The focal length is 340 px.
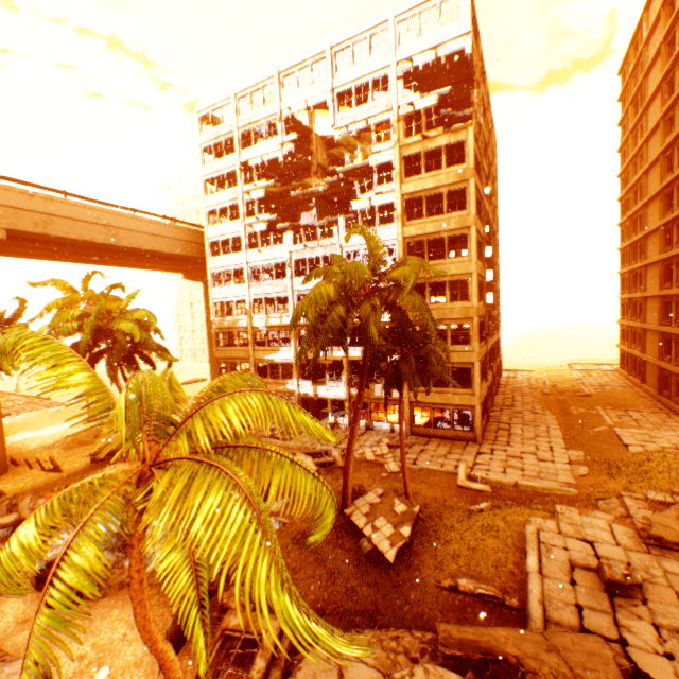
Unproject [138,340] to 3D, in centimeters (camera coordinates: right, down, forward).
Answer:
(-1405, 4, 2372)

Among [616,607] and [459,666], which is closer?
[459,666]

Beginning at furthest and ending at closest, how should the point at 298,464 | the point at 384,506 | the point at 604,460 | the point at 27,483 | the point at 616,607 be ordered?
the point at 27,483, the point at 604,460, the point at 384,506, the point at 616,607, the point at 298,464

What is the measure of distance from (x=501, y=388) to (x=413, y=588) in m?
31.7

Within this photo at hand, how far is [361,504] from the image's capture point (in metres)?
15.6

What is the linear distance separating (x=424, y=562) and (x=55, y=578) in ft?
39.1

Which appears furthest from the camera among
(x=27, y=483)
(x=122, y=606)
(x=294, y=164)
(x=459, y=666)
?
(x=294, y=164)

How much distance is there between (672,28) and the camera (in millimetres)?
27000

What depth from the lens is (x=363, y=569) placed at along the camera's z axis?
12.2 metres

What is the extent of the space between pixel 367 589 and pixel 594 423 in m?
22.6

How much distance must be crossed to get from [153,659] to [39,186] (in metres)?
30.2

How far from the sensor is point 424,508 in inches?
613

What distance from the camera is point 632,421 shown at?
25203mm

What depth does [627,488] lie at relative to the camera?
51.6 feet

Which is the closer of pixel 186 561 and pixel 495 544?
pixel 186 561

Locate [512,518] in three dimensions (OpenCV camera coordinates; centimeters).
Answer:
(709, 731, 1388)

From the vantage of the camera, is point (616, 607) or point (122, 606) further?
point (122, 606)

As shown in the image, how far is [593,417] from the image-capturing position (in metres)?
26.6

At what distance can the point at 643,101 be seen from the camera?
3309 centimetres

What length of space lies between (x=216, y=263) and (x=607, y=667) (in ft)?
114

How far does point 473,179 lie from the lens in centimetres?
2205

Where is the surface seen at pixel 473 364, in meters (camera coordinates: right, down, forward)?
(9.14, 1.70, 23.12)

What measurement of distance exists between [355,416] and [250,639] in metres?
8.37
